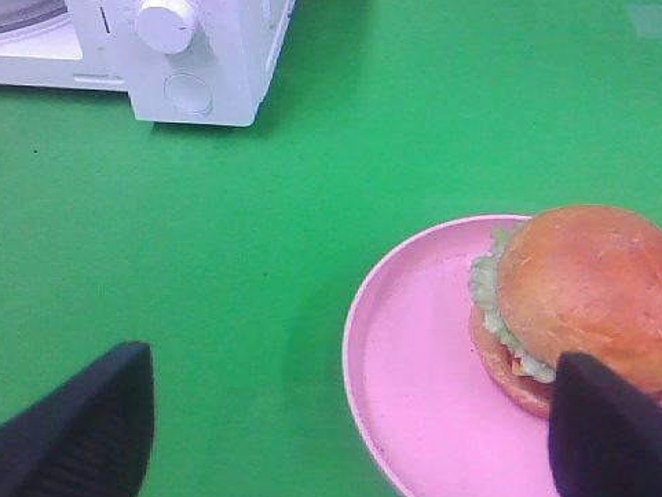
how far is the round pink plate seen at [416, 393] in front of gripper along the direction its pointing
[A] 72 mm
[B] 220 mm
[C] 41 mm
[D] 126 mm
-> B
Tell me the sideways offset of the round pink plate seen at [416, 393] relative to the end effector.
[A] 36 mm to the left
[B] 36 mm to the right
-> B
